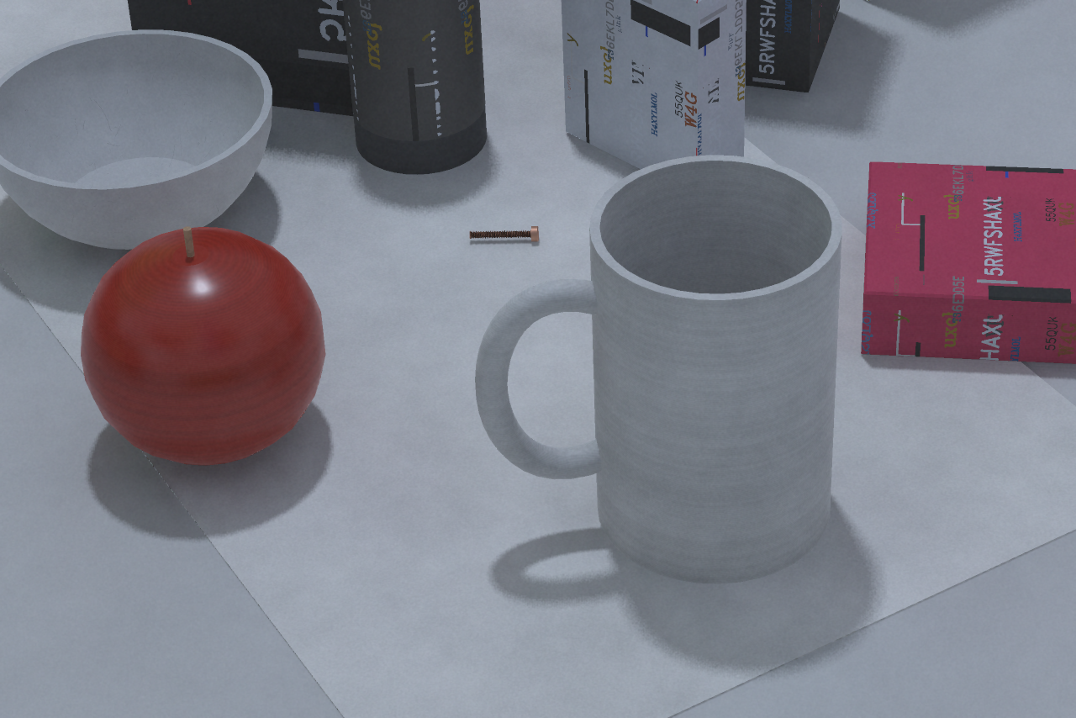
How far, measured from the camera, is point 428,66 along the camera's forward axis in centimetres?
97.5

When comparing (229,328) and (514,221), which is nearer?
(229,328)

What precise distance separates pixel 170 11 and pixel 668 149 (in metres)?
0.203

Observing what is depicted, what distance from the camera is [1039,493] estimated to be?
84.8cm

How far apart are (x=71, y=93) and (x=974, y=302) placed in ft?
1.146

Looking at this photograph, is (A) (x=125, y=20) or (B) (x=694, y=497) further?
(A) (x=125, y=20)

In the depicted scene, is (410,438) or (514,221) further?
(514,221)

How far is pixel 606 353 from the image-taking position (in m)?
0.791

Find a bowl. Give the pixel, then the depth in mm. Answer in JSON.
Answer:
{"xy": [132, 134], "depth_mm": 1011}

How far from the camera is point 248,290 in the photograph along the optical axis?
32.89 inches

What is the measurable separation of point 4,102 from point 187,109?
0.070 metres

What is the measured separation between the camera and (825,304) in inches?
30.53

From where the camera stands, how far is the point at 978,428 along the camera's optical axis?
34.42 inches

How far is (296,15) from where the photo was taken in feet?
3.326

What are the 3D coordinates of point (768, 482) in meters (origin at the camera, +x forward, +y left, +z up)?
(0.799, -0.069, -0.037)

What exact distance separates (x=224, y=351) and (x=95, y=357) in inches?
1.75

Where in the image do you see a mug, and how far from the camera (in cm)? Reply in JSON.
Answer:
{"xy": [697, 366], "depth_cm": 76.9}

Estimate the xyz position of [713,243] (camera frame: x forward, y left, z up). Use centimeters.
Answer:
(82.8, -5.4, 3.6)

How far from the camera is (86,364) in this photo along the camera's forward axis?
0.849 meters
